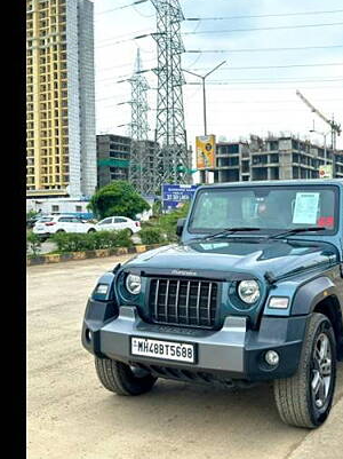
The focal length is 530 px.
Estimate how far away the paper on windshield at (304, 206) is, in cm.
479.7
